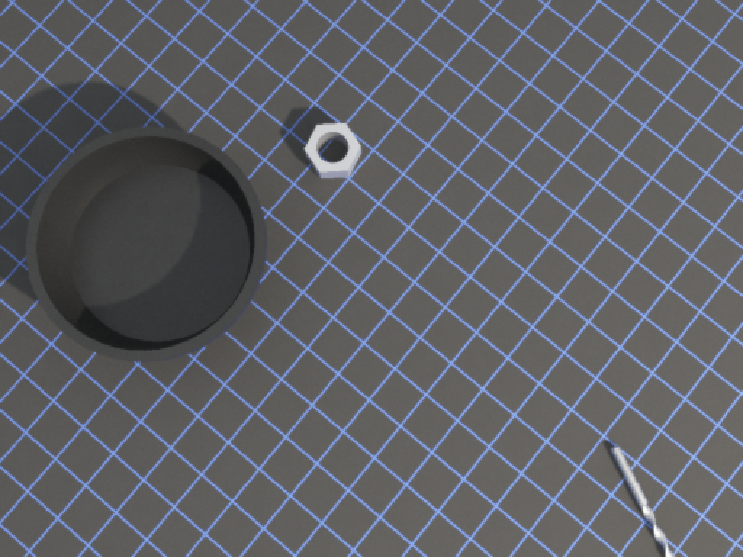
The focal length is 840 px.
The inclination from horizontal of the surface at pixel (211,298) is 0 deg.
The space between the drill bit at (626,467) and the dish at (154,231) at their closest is 147 millimetres.
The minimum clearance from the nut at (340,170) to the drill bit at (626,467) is 147 millimetres.
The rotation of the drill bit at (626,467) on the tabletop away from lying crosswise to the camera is 65 deg.
